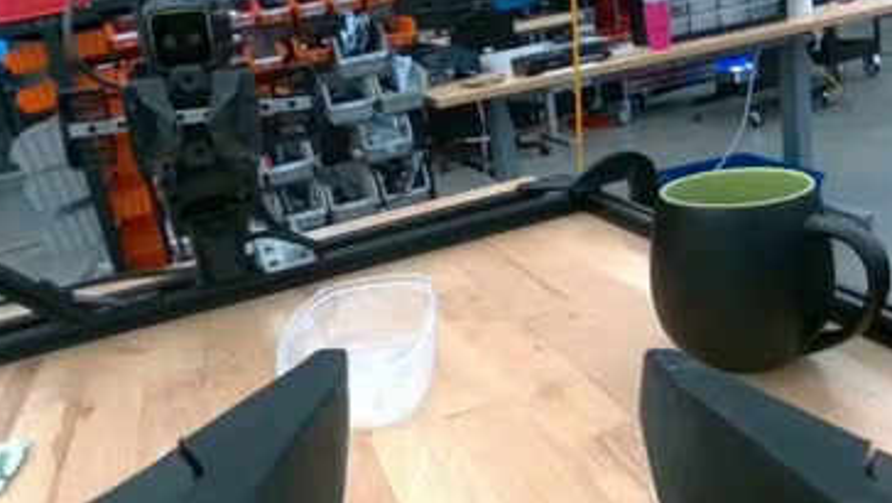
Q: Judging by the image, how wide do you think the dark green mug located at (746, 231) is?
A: 12.2 cm
